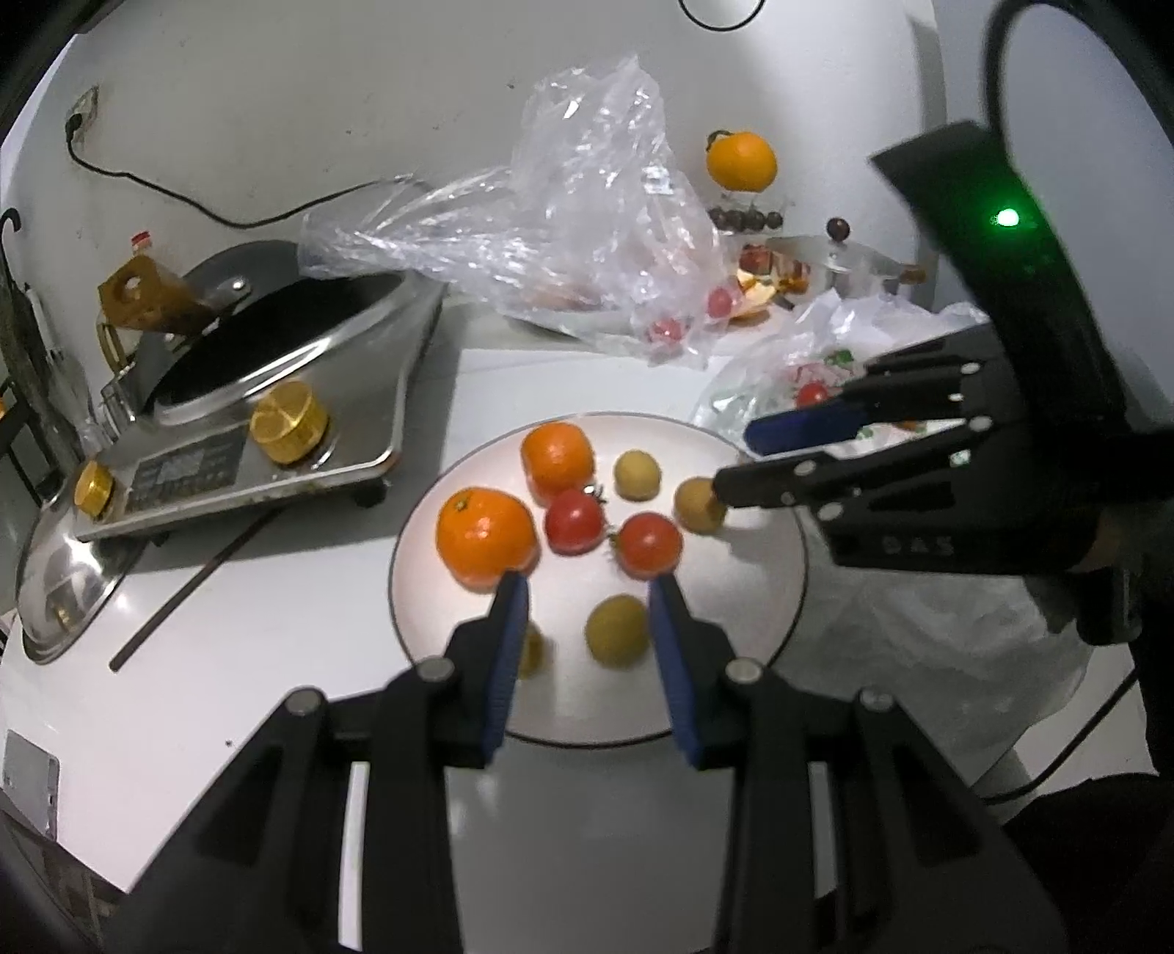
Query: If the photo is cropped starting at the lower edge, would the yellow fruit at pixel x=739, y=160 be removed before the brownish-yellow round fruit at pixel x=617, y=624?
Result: No.
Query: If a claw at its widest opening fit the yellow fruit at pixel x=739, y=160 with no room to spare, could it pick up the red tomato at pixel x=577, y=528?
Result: Yes.
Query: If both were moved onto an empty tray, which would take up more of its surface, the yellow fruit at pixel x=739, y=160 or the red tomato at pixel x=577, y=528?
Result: The yellow fruit.
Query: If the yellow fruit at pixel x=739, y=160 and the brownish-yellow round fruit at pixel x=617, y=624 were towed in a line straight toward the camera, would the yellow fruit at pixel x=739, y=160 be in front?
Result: No.
